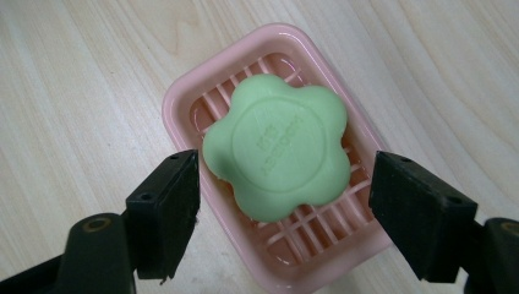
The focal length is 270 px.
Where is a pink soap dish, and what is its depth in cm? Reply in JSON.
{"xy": [301, 250], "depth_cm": 14.4}
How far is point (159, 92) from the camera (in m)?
0.169
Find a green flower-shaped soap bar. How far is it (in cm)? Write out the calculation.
Location: (273, 151)
Edges: (270, 75), (280, 218)
Span in pixels = √((280 - 270)² + (218 - 75)²) = 143 px
Physical span ≈ 6.1 cm
Depth = focal length × physical span / span in pixels = 270 × 6.1 / 143 = 11.5 cm
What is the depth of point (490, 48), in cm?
15.5
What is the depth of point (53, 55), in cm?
17.7
